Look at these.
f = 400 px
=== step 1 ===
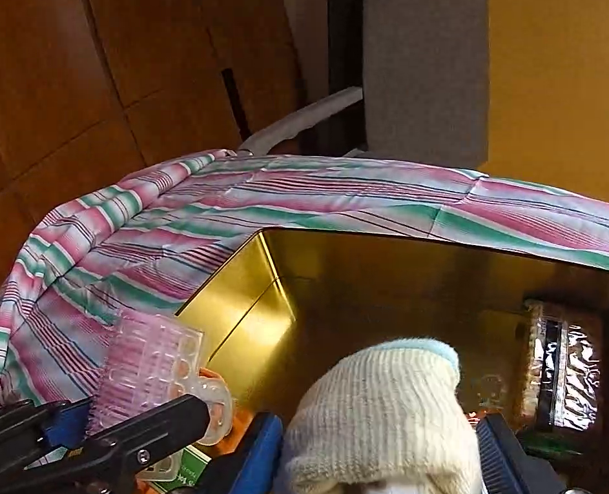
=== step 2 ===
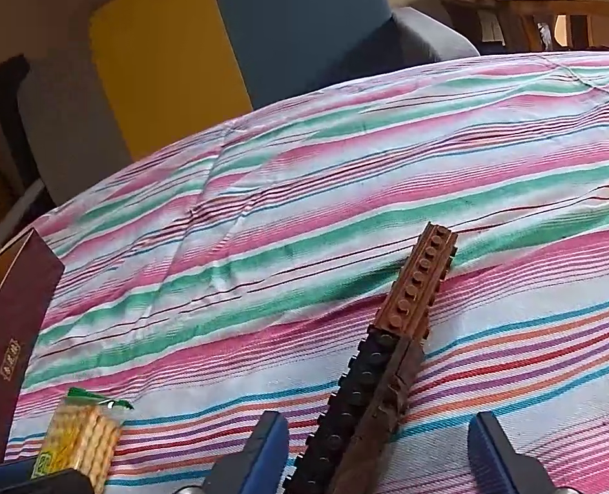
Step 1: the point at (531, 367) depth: 17.5 cm.
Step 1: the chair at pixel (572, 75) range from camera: 65.0 cm.
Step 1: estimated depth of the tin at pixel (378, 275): 28.2 cm.
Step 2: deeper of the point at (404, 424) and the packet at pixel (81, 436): The packet at pixel (81, 436).
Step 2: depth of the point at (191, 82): 90.2 cm.
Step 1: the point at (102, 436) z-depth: 10.1 cm.
